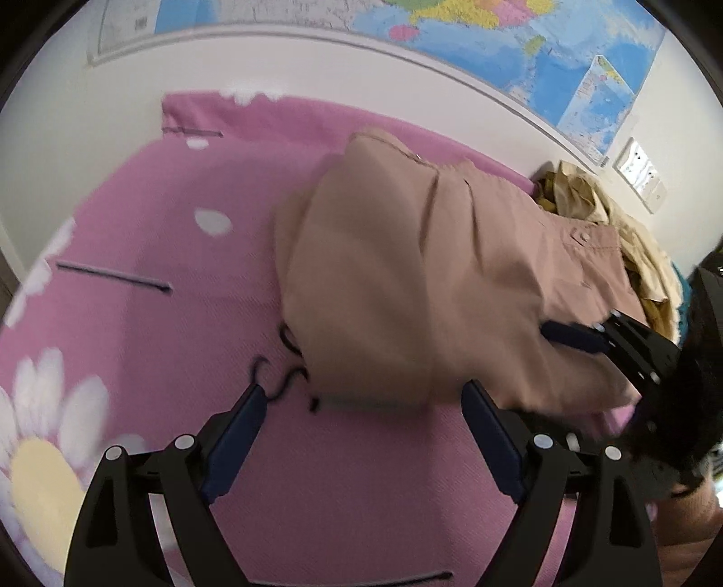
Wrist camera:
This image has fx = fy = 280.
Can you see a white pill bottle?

no

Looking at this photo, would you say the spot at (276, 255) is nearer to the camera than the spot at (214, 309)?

no

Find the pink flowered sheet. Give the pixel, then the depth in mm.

(149, 343), 109 millimeters

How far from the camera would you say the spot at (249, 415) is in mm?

90

